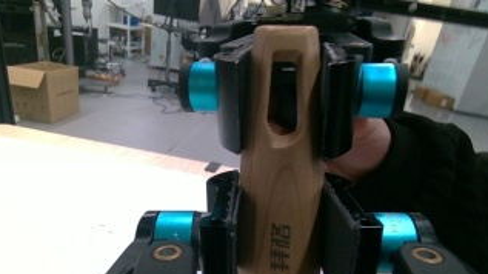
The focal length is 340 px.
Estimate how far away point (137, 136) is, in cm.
243.9
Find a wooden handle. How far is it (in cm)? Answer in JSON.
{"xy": [282, 167], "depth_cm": 8.0}
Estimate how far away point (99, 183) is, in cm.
48.8
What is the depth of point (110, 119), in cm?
266.7
